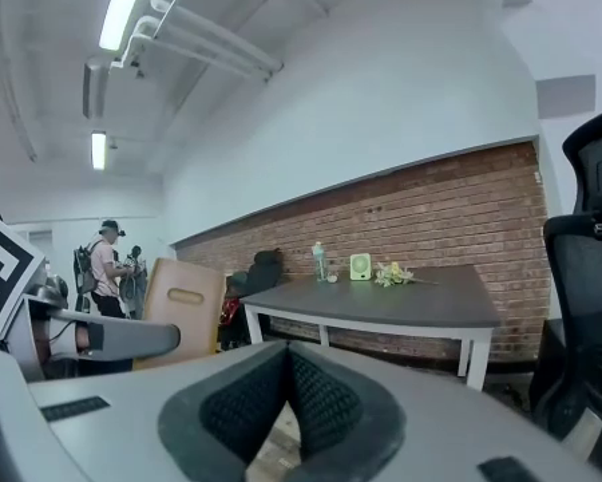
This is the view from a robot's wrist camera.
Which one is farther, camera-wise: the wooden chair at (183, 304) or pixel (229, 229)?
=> Pixel (229, 229)
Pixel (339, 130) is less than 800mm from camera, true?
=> No
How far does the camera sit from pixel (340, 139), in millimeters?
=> Roughly 1382mm
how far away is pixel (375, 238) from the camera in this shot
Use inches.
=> Roughly 56.1in
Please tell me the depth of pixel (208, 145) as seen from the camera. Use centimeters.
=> Roughly 259.3cm
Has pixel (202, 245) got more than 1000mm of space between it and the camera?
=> Yes
